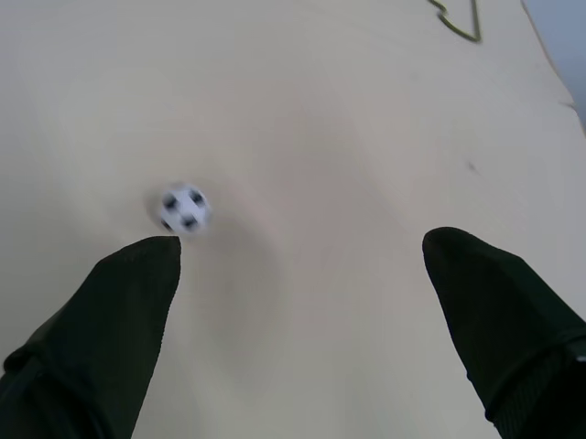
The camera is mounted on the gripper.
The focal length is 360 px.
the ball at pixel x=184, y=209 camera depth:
15.5 centimeters
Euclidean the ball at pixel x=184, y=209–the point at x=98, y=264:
7.9 centimeters
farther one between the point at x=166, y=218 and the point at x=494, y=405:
the point at x=166, y=218
